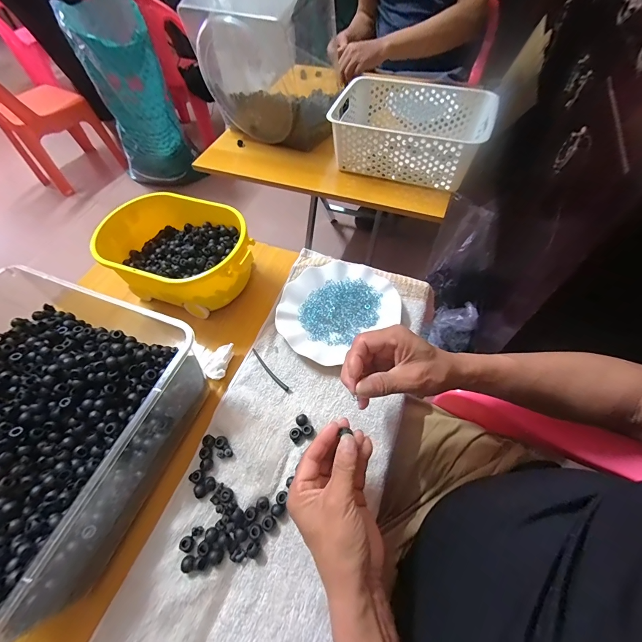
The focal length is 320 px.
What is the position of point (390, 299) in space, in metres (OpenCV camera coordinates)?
(0.111, -0.035, 0.504)

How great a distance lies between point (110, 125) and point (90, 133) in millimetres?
184

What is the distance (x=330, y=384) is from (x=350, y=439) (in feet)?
0.446

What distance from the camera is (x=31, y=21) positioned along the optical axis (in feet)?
3.796

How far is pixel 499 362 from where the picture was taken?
1.147 feet

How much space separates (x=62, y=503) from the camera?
33.3cm

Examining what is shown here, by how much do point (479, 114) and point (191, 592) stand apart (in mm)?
940

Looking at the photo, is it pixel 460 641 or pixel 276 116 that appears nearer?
pixel 460 641

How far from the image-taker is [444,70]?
101.2 cm

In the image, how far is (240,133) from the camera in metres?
0.800

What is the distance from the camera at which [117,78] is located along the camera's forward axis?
110.9 cm

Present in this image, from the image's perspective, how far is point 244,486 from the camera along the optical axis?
381 millimetres

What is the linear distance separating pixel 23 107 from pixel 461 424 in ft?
6.221

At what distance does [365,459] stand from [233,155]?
760 millimetres

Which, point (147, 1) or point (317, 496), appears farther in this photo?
point (147, 1)

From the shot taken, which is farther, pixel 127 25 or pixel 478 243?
pixel 127 25

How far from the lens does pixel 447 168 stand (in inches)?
24.28

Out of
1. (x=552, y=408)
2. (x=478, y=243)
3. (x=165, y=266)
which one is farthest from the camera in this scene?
(x=478, y=243)

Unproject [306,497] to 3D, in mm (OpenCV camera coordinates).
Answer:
(-13, 166, 298)

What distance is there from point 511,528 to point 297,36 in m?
1.548

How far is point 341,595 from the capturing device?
252 millimetres

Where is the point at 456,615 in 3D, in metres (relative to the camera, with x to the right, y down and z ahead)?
(0.107, 0.233, 0.251)

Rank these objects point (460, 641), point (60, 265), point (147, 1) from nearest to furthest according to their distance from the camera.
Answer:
point (460, 641), point (147, 1), point (60, 265)
